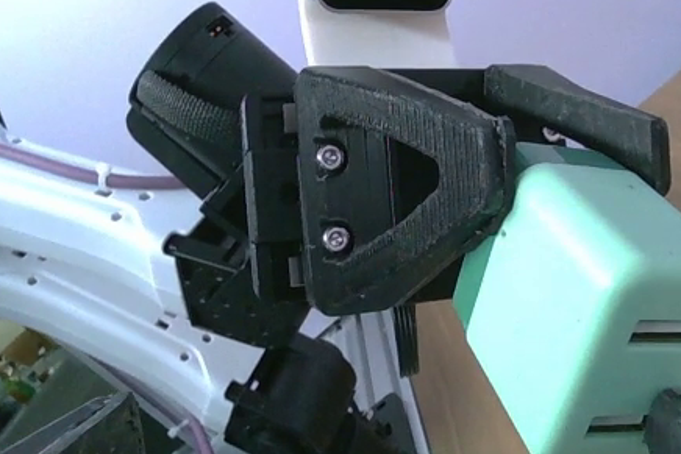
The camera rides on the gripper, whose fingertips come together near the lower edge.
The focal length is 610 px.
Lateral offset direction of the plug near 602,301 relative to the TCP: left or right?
right
